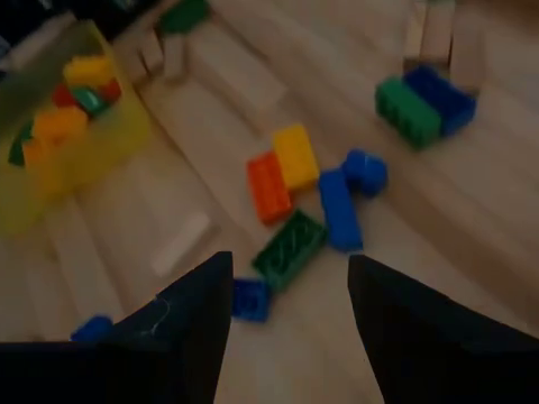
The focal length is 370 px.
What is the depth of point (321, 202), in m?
0.301
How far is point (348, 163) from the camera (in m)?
0.301
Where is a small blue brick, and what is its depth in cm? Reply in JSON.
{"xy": [455, 106], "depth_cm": 29.8}
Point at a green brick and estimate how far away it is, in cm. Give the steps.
Location: (295, 242)
Edges: (265, 278), (314, 221)
Size in pixels = √((314 − 265)² + (278 − 221)²) = 75 px
Actual size ≈ 6.2 cm
Distance from the camera = focal length × actual size ÷ size in pixels = 370 × 6.2 ÷ 75 = 30.6 cm
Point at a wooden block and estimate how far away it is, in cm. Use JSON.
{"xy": [173, 43], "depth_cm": 48.2}
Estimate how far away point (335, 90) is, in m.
0.376
